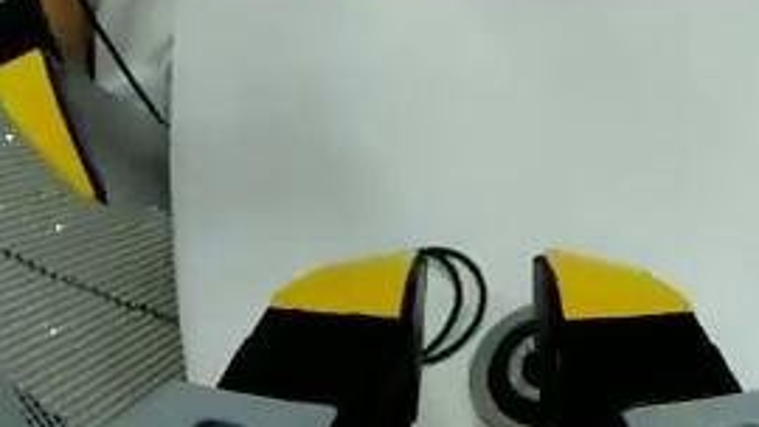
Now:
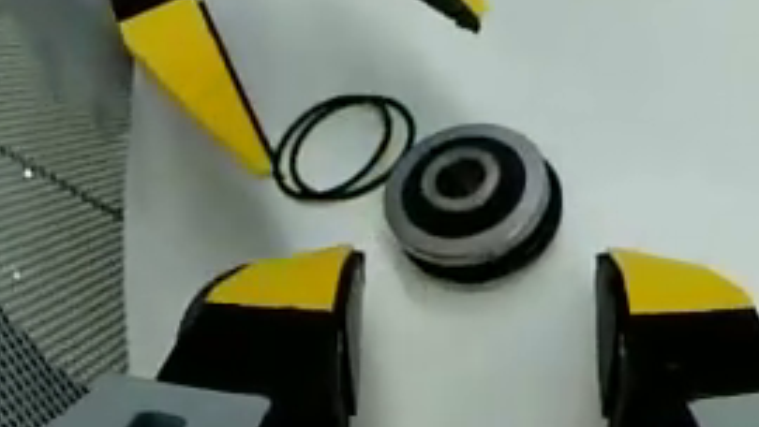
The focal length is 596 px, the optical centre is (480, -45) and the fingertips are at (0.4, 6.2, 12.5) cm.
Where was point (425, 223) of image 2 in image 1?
[508, 407]
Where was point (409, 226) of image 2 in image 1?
[491, 402]
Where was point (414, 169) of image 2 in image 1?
[498, 352]
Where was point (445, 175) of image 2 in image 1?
[526, 365]
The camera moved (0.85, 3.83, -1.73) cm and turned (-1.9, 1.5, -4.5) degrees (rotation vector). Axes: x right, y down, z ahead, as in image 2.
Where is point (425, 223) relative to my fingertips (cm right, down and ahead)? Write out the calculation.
In image 1: (508, 407)
Lens distortion: too large to triangulate
Depth by eye ~ 13.1 cm
Right of the camera ~ -1.3 cm
Down from the camera ~ 6.4 cm
Offset = (right, down, depth) - fingertips = (-1.3, 6.4, 13.1) - (0.4, 6.2, 12.5) = (-1.7, 0.2, 0.6) cm
If I closed now, would that point be between the fingertips? maybe
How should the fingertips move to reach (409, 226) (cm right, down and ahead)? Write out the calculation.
In image 1: (491, 402)
Lens distortion: too large to triangulate
Depth by eye ~ 13.1 cm
Right of the camera ~ -1.7 cm
Down from the camera ~ 6.5 cm
Offset = (right, down, depth) - fingertips = (-1.7, 6.5, 13.1) - (0.4, 6.2, 12.5) = (-2.1, 0.3, 0.6) cm
If I closed now, would that point be between the fingertips? maybe
